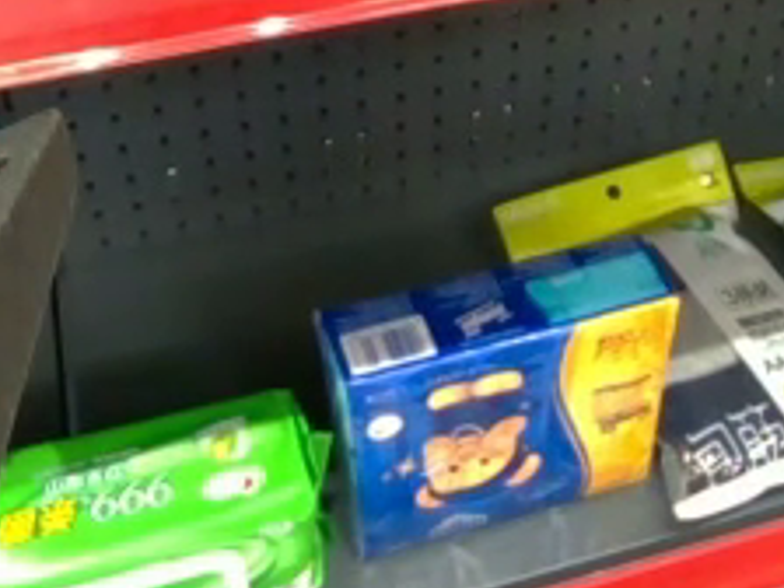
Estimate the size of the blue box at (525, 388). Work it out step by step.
Actual span ≈ 15.7 cm
Edges: (340, 434), (666, 355)
Apparent span = √((666 - 340)² + (434 - 355)²) = 335 px
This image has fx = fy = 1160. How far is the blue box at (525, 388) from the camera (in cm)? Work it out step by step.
Distance = focal length · actual span / apparent span = 1160 · 15.7 / 335 = 54.4 cm
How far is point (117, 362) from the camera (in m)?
0.700
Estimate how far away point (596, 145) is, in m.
0.731
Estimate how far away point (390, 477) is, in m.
0.532
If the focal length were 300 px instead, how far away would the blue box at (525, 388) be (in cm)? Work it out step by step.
Distance = focal length · actual span / apparent span = 300 · 15.7 / 335 = 14.1 cm
